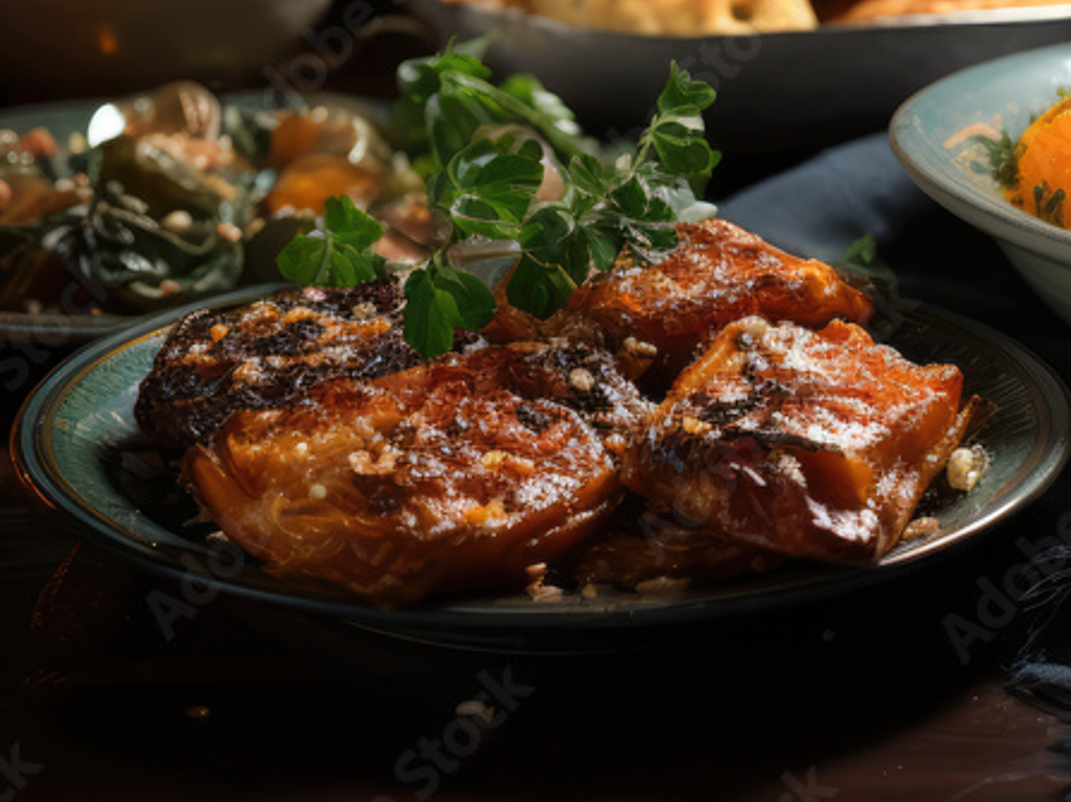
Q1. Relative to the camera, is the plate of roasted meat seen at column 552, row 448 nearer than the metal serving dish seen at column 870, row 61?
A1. yep

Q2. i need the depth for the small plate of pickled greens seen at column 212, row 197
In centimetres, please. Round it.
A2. 94 cm

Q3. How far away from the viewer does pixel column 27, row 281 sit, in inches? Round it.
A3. 35 in

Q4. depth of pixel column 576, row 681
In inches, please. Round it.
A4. 29 in

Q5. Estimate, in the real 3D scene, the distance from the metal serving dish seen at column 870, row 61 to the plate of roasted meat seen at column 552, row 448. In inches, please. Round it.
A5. 13 in

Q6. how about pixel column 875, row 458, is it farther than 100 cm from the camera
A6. nope

